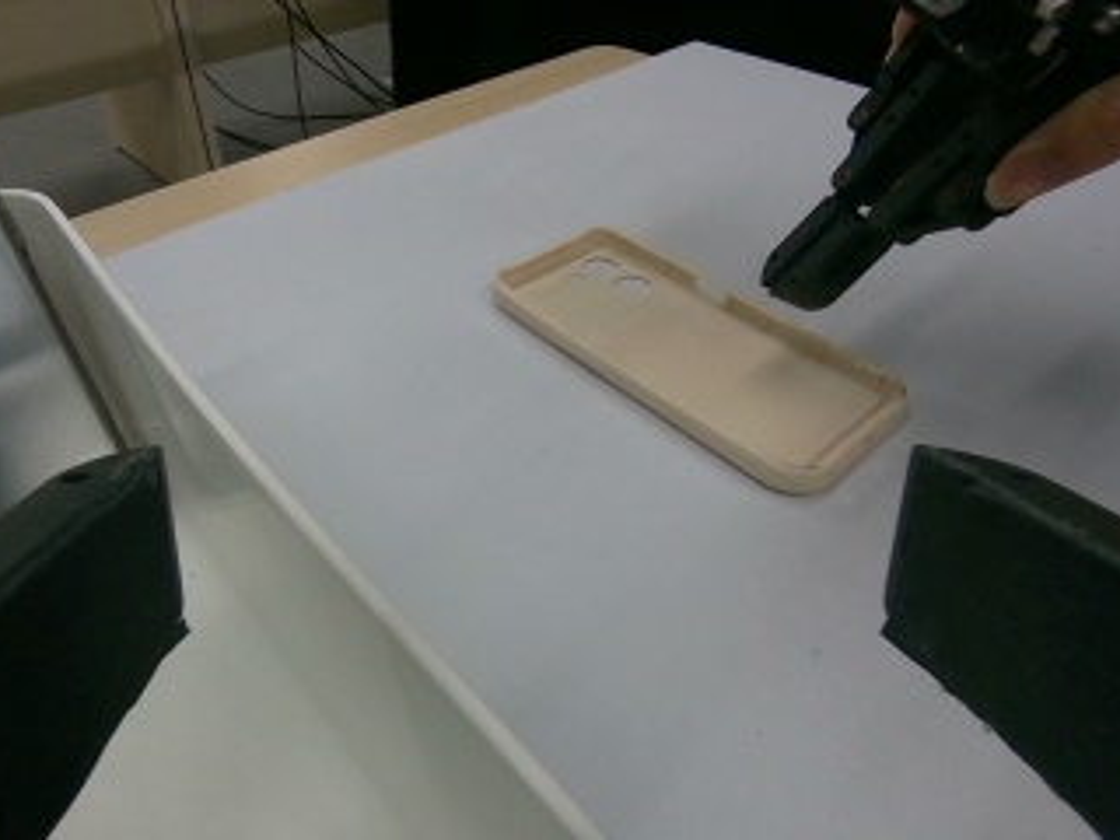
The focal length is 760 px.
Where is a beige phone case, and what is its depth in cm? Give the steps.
Location: (712, 358)
Endpoints: (515, 266), (868, 451)
Apparent size = sqrt((868 - 515)^2 + (451 - 266)^2) = 399 px
Physical size ≈ 17.3 cm
Distance = focal length * physical size / apparent size = 760 * 17.3 / 399 = 33.0 cm
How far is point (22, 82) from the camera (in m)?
1.39
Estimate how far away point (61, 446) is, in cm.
23.6
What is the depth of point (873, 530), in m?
0.26
